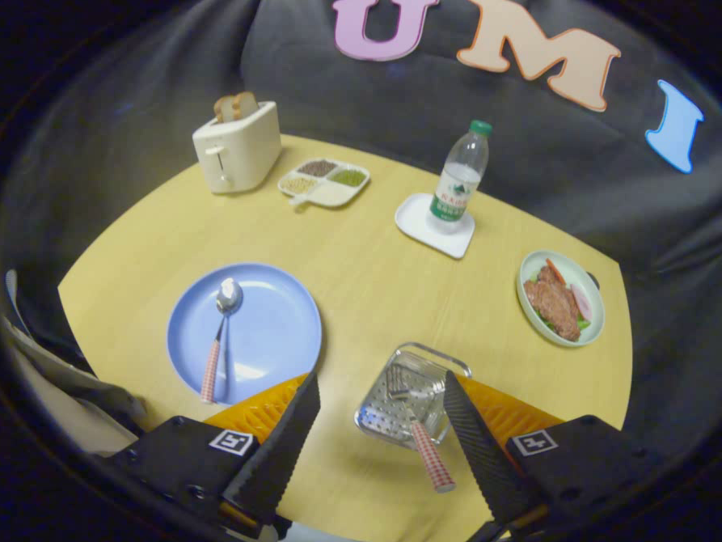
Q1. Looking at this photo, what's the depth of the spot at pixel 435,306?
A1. 14.0 inches.

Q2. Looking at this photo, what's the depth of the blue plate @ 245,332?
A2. 12.3 inches.

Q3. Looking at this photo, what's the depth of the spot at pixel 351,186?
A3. 19.4 inches.

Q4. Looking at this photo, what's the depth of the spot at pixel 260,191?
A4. 19.6 inches.

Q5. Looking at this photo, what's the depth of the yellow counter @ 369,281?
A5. 14.8 inches.

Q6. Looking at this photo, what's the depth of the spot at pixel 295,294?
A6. 13.5 inches.

